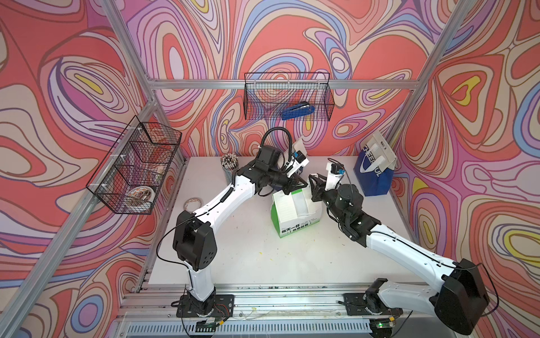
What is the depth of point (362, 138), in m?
1.167
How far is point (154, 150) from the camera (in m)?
0.992
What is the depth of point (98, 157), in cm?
65.9
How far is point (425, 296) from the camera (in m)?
0.501
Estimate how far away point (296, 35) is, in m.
0.799
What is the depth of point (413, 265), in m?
0.469
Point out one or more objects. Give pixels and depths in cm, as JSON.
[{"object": "dark blue paper bag", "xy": [374, 166], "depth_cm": 94.4}, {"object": "clear cup of pencils", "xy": [229, 162], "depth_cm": 95.6}, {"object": "aluminium base rail", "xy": [260, 310], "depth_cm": 74.3}, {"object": "blue stapler in basket", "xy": [304, 108], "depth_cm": 90.4}]
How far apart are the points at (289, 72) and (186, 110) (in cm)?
53.0
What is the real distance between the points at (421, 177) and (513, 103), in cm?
40.5
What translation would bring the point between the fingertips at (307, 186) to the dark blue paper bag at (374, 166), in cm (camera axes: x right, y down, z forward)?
33.6, -8.3, 17.7
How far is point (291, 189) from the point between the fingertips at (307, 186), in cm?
7.6
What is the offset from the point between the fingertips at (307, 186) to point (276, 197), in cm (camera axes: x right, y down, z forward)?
-11.6, 3.7, -1.3
